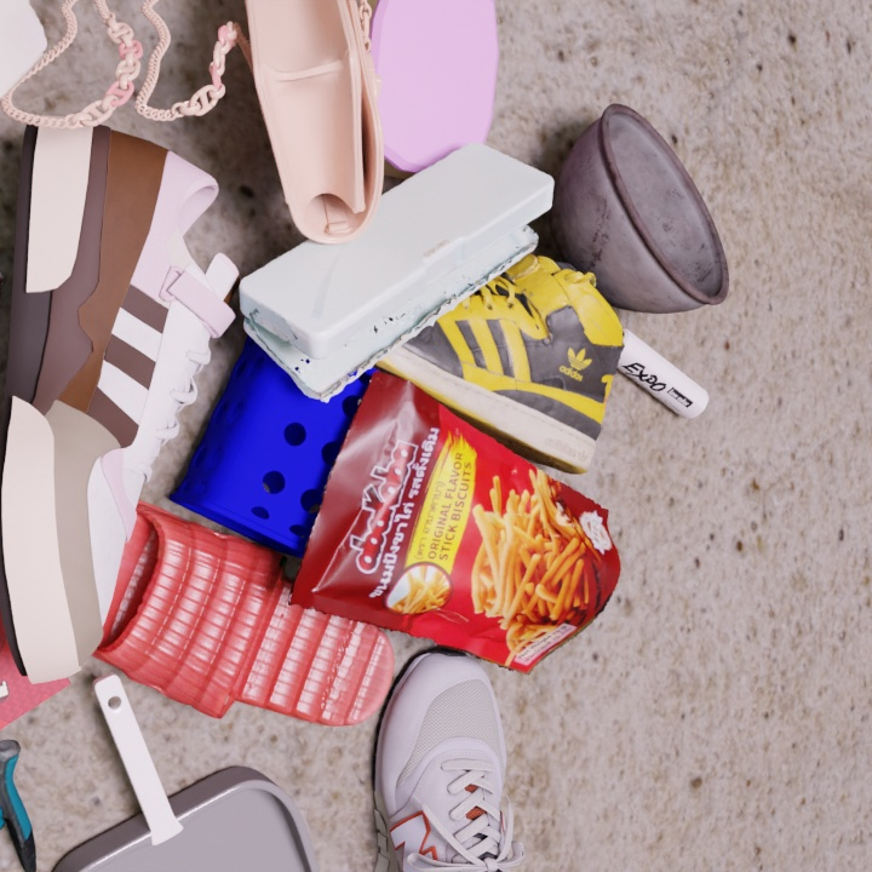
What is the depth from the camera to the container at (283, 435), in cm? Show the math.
Edge pixels: (369, 371), (297, 557)
Real size parallel to the image plane ≈ 11.7 cm
Size in the image = √((369 - 297)² + (557 - 371)²) = 199 px
Focal length ≈ 1110 px
Depth = focal length · real size / size in the image = 1110 · 11.7 / 199 = 65.3 cm
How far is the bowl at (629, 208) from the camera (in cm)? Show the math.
Edge pixels: (634, 110), (634, 312)
Real size parallel to the image plane ≈ 13.3 cm
Size in the image = 312 - 110 = 202 px
Depth = focal length · real size / size in the image = 1110 · 13.3 / 202 = 73.1 cm
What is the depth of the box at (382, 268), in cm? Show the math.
Edge pixels: (265, 353), (525, 165)
Real size parallel to the image plane ≈ 18.0 cm
Size in the image = √((525 - 265)² + (353 - 165)²) = 321 px
Depth = focal length · real size / size in the image = 1110 · 18.0 / 321 = 62.2 cm
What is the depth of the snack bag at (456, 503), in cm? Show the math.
Edge pixels: (326, 484), (617, 580)
Real size parallel to the image plane ≈ 18.2 cm
Size in the image = √((617 - 326)² + (580 - 484)²) = 306 px
Depth = focal length · real size / size in the image = 1110 · 18.2 / 306 = 66.0 cm
